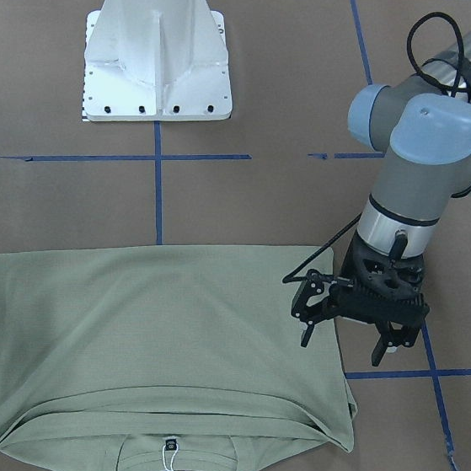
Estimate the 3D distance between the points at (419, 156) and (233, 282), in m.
0.384
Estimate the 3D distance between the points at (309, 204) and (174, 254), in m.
0.248
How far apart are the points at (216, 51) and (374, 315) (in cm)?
62.6
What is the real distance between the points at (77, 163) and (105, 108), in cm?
11.7
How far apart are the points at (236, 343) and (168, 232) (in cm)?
21.7
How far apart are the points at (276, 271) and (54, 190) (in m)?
0.391
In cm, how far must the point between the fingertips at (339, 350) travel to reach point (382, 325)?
7.7
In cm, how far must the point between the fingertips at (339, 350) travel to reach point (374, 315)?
8.6
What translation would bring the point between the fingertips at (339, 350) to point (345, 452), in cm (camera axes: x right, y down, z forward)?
2.1, 14.4, 5.3
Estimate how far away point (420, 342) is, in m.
0.879
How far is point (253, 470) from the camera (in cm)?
78.1
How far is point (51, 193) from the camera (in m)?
0.959
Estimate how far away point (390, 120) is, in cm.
68.1
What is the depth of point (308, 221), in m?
0.961
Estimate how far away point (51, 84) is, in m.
1.061
